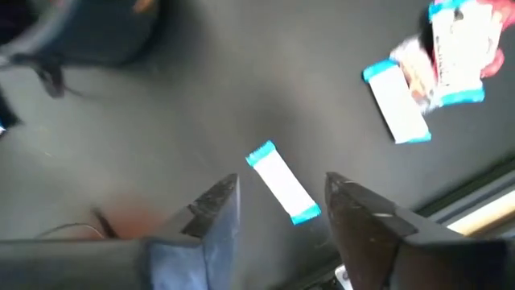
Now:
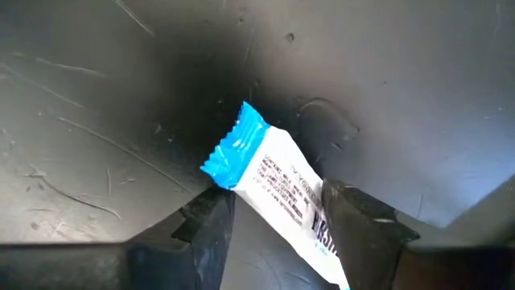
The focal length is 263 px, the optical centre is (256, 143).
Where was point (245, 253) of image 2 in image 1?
[258, 203]
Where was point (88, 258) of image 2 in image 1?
on the gripper
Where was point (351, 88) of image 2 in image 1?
[305, 150]
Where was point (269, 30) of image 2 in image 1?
[281, 127]
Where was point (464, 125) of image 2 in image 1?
[347, 172]
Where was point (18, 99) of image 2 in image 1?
[207, 131]
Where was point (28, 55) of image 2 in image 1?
[215, 121]
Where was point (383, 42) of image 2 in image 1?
[317, 138]
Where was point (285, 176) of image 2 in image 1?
[277, 173]
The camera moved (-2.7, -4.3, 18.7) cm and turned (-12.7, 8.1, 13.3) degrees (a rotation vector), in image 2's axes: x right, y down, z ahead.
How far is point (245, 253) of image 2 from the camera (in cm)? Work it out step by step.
In image 1: (258, 203)
Lens distortion: small
Without the rotation = (258, 203) rotated by (12.7, -8.1, -13.3) degrees = (228, 147)
Disparity in y = 147 - 253 = -106 px
Pixels from centre = 147 - 143 = 4 px
Depth = (focal length * move down - pixels from centre * move ahead) / disparity = (263 * (-4.3) - 4 * 18.7) / (-106) = (-1130.9 - 74.8) / (-106) = -1205.7 / (-106) = 11.4 cm
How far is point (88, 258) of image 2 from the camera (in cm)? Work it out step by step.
In image 1: it moves with the camera, so can't triangulate
Depth: about 3.5 cm
